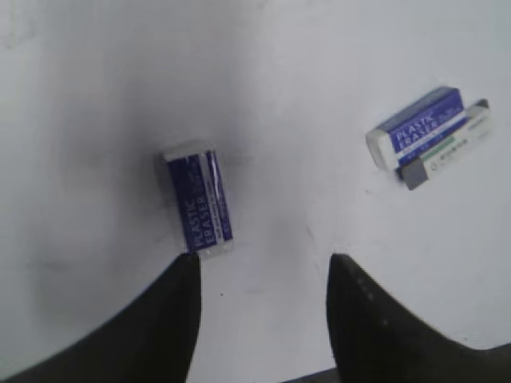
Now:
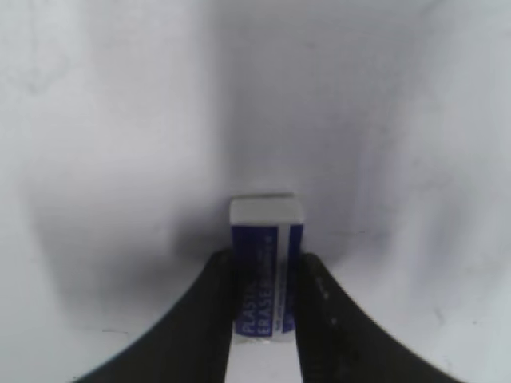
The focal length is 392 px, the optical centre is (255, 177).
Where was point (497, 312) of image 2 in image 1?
[352, 224]
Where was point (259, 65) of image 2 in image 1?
[171, 26]
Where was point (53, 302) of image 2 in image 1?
[4, 231]
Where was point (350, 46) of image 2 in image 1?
[227, 17]
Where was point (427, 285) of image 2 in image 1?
[301, 201]
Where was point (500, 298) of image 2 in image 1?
[351, 211]
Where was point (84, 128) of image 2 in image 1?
[45, 68]
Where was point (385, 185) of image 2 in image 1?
[261, 118]
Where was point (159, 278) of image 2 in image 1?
[99, 202]
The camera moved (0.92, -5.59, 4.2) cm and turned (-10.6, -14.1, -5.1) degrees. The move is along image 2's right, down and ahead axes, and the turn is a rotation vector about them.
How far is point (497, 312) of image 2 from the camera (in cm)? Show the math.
Same point in image 1: (352, 224)
Lens distortion: small
Corrected for the turn = (352, 224) rotated by (10.6, 14.1, 5.1) degrees = (460, 166)
Disparity in y = 166 − 312 = -146 px
Pixels from centre = 166 − 177 = -11 px
Depth = (focal length × move down − pixels from centre × move ahead) / disparity = (392 × (-5.59) − (-11) × 4.2) / (-146) = (-2191.28 − (-46.2)) / (-146) = -2145.08 / (-146) = 14.7 cm
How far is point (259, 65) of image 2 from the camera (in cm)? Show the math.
Same point in image 1: (171, 26)
Lens distortion: small
Corrected for the turn = (171, 26) rotated by (10.6, 14.1, 5.1) degrees = (284, -64)
Disparity in y = -64 − 65 = -129 px
Pixels from centre = -64 − 177 = -241 px
Depth = (focal length × move down − pixels from centre × move ahead) / disparity = (392 × (-5.59) − (-241) × 4.2) / (-129) = (-2191.28 − (-1012.2)) / (-129) = -1179.08 / (-129) = 9.1 cm
